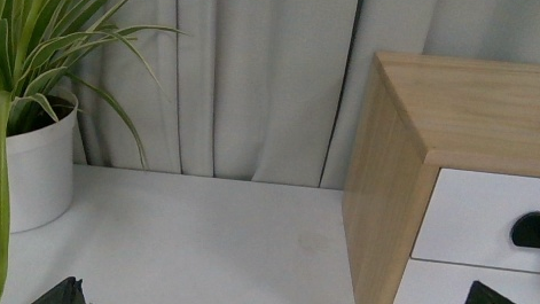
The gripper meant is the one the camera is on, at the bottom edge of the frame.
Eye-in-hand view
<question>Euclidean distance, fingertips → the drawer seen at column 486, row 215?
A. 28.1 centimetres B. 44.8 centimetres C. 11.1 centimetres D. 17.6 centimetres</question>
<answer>A.</answer>
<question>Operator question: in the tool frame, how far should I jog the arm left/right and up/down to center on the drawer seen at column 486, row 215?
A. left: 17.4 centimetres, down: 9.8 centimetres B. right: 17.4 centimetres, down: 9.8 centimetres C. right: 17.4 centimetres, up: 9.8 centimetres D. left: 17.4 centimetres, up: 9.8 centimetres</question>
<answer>B.</answer>
